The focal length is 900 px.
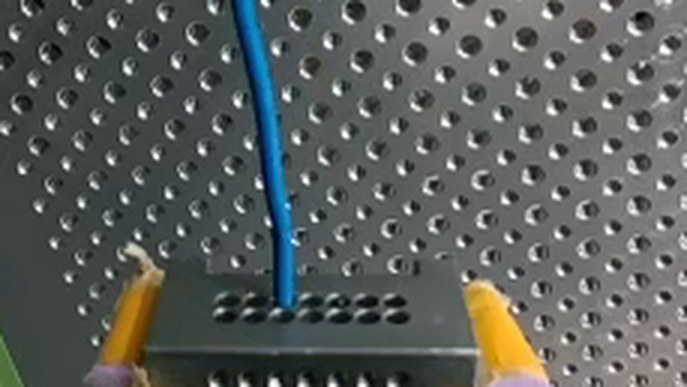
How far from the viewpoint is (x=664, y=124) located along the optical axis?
334 millimetres

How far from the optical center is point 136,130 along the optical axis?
35.8 cm

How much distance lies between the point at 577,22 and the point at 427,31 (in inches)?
2.04

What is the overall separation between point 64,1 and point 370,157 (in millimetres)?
128

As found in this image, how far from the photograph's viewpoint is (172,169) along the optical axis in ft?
1.19

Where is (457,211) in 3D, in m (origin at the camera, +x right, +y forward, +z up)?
(0.045, 0.363, -0.007)

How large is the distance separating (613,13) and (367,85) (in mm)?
88

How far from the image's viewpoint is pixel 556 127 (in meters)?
0.34

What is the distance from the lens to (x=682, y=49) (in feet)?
1.04

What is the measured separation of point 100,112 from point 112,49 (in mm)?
32

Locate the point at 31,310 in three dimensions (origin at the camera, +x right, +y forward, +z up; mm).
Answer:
(-143, 410, -54)

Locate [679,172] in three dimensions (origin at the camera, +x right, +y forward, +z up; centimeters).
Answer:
(12.5, 34.4, 0.8)

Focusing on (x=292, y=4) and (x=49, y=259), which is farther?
(x=49, y=259)

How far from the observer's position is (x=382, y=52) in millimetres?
326

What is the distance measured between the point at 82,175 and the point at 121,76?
51 millimetres

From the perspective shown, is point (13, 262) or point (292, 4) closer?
point (292, 4)

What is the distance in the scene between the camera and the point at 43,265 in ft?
1.30

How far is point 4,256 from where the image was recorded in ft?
1.29

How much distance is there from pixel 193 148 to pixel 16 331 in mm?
140

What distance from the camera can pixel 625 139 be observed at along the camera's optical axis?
0.34 m
